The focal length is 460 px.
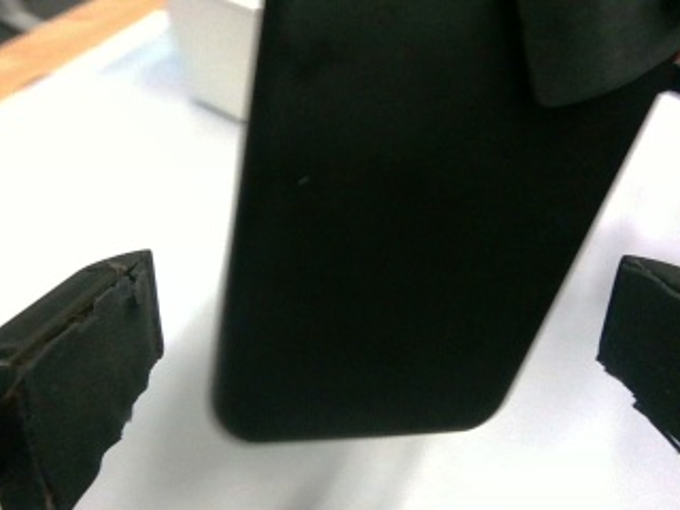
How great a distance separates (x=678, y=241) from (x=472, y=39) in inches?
11.37

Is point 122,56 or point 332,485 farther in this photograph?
point 122,56

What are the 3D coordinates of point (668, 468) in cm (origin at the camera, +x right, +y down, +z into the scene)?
(14.9, 9.7, 20.9)

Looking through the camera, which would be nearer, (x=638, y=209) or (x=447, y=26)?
(x=447, y=26)

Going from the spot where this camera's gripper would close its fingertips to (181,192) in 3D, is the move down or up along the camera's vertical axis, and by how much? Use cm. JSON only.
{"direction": "up", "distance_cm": 4.7}

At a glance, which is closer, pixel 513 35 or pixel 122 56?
pixel 513 35

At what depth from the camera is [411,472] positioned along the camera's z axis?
0.202 meters

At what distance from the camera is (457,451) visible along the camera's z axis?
0.684 feet

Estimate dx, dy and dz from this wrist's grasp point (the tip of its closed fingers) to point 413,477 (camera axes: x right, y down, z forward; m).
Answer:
(0.023, 0.090, 0.088)

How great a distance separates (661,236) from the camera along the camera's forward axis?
287 millimetres

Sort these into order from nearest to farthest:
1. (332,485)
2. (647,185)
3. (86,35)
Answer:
(332,485) → (647,185) → (86,35)

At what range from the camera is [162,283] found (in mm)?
250

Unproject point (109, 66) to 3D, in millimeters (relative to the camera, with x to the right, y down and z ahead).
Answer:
(-181, -148, 359)

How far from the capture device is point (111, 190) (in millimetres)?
287

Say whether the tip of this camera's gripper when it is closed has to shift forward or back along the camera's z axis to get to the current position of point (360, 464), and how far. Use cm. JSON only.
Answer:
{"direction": "forward", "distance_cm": 9.0}

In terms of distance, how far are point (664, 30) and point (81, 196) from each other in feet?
0.976

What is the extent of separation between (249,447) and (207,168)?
177 mm

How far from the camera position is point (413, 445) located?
0.209 m

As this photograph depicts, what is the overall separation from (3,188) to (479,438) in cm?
31.0

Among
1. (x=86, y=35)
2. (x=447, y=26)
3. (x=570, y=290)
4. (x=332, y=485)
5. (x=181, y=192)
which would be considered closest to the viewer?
(x=447, y=26)

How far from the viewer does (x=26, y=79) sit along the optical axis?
0.377 m

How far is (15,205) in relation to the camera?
0.277 m

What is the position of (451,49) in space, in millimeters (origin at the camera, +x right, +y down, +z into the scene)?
(17, -31, 71)

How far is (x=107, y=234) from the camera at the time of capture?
0.267 m

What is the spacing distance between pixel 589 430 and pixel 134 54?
1.329ft

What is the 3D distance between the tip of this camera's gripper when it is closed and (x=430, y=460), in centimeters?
12.9

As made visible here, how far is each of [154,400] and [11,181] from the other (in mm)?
181
